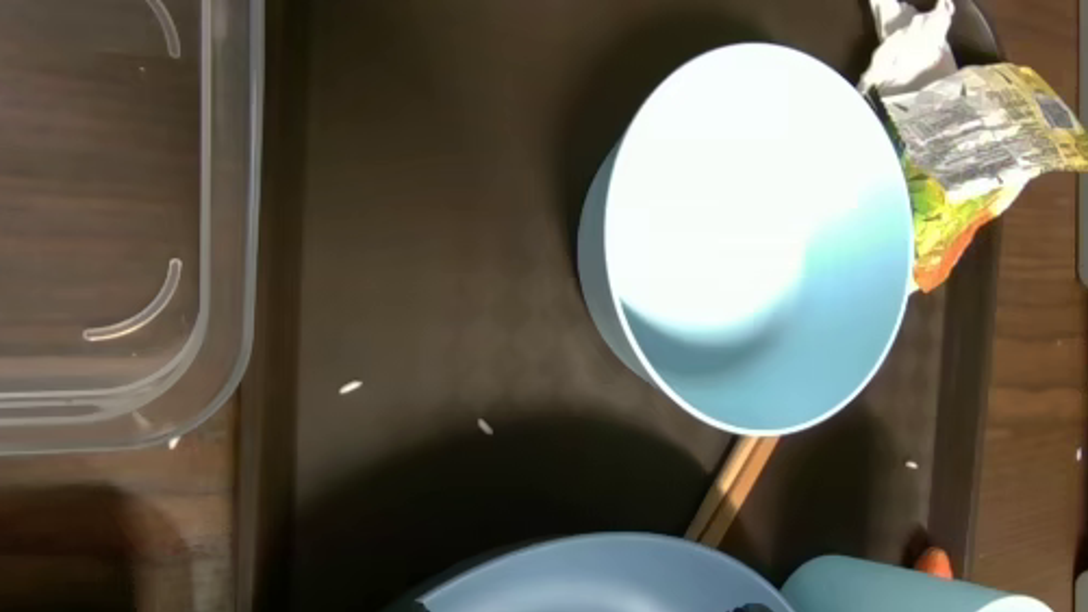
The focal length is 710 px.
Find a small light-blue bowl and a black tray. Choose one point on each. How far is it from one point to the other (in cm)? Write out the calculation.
Small light-blue bowl: pixel (745, 218), depth ~ 26.1 cm
Black tray: pixel (452, 107), depth ~ 22.2 cm
Gap across the image ~ 10.4 cm
Depth gap = 26.1 - 22.2 = 3.9 cm
Straight-line distance = sqrt(gap across the image**2 + depth gap**2) = sqrt(10.4**2 + 3.9**2) = 11.1 cm
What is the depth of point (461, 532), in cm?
23.2
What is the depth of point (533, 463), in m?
0.241
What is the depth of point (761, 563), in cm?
28.5
